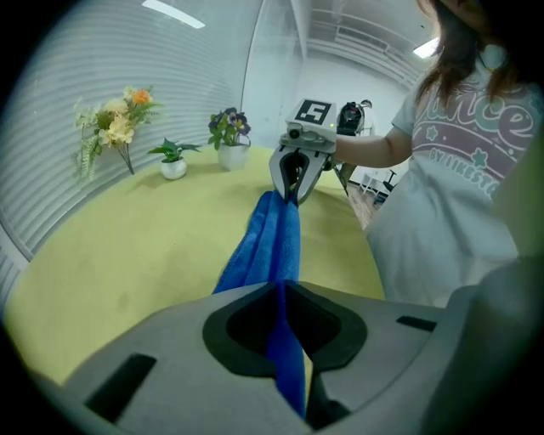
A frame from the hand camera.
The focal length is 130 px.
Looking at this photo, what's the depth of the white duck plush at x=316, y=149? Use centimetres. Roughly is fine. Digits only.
No white duck plush in this image.
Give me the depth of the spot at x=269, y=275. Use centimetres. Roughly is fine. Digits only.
13
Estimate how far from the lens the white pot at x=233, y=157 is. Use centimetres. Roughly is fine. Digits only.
30
